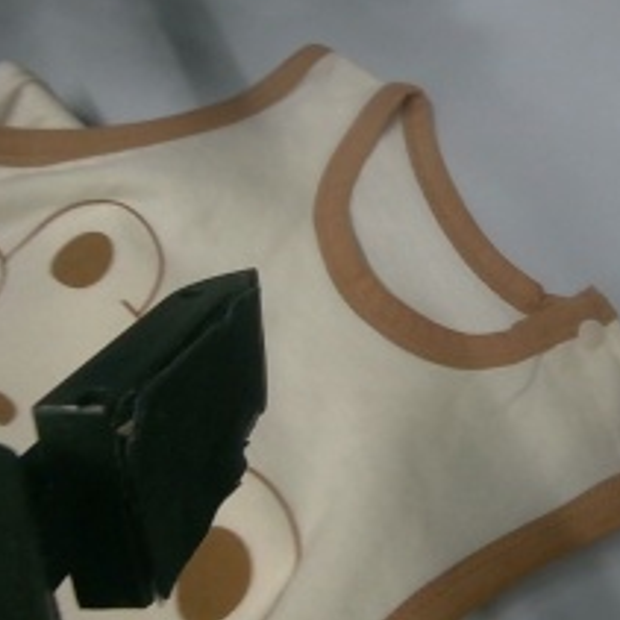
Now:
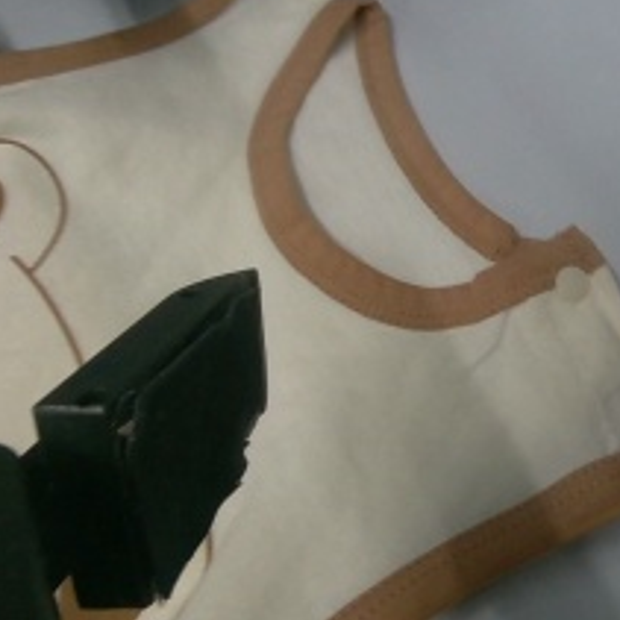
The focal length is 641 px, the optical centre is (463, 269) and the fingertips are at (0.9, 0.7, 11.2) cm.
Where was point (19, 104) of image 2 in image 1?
[121, 170]
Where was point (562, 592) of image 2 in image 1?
[579, 588]
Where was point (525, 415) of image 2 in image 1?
[555, 440]
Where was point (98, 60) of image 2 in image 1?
[186, 133]
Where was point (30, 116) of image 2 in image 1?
[131, 180]
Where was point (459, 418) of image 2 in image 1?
[499, 443]
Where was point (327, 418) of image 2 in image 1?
[393, 441]
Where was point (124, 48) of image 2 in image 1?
[207, 123]
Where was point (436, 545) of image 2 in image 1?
[481, 546]
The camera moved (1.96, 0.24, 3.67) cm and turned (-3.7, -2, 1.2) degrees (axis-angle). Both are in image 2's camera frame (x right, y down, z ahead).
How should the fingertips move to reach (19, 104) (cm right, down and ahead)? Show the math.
In image 1: (121, 170)
Lens distortion: small
With the camera's turn undone = (121, 170) rotated by (3.7, 2, -1.2) degrees = (143, 136)
Parallax in x = 143 - 19 = 124 px
Pixels from centre = 143 - 463 = -320 px
Depth = (focal length * move right - pixels from centre * move ahead) / parallax = (641 * 1.96 - (-320) * 3.67) / 124 = (1256.36 - (-1174.4)) / 124 = 2430.76 / 124 = 19.6 cm
Right of the camera = (x - centre x) * depth / focal length = (19 - 463) * 19.6 / 641 = -13.6 cm
Down from the camera = (y - centre y) * depth / focal length = (104 - 269) * 19.6 / 641 = -5.0 cm
Offset = (right, down, depth) - fingertips = (-13.6, -5.0, 19.6) - (0.9, 0.7, 11.2) = (-14.5, -5.7, 8.4) cm
Would the fingertips close on that exact spot? no
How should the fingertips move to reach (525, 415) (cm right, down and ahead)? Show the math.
In image 1: (555, 440)
Lens distortion: small
With the camera's turn undone = (555, 440) rotated by (3.7, 2, -1.2) degrees = (580, 395)
Parallax in x = 580 - 525 = 55 px
Pixels from centre = 580 - 463 = 117 px
Depth = (focal length * move right - pixels from centre * move ahead) / parallax = (641 * 1.96 - 117 * 3.67) / 55 = (1256.36 - 429.39) / 55 = 826.97 / 55 = 15.0 cm
Right of the camera = (x - centre x) * depth / focal length = (525 - 463) * 15.0 / 641 = 1.5 cm
Down from the camera = (y - centre y) * depth / focal length = (415 - 269) * 15.0 / 641 = 3.4 cm
Offset = (right, down, depth) - fingertips = (1.5, 3.4, 15.0) - (0.9, 0.7, 11.2) = (0.6, 2.7, 3.8) cm
Would the fingertips close on that exact spot? no
